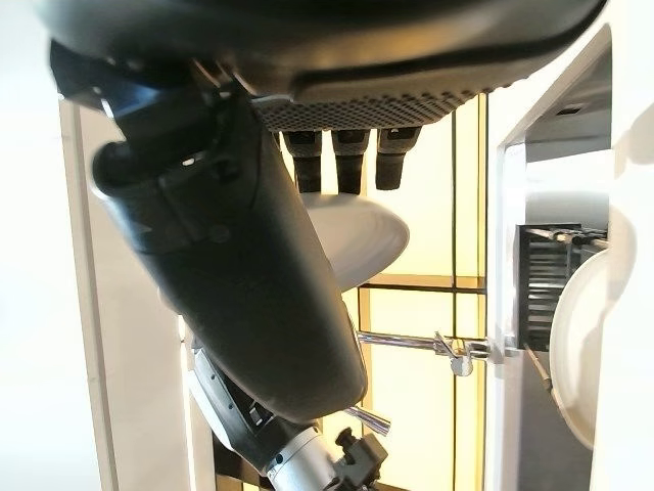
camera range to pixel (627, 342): 0.190m
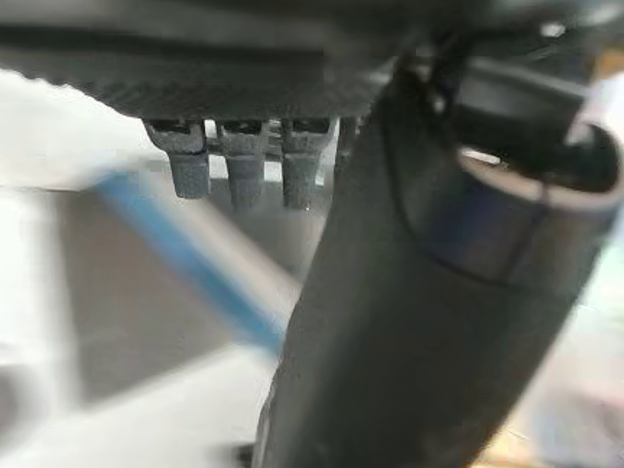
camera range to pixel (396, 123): 0.056m
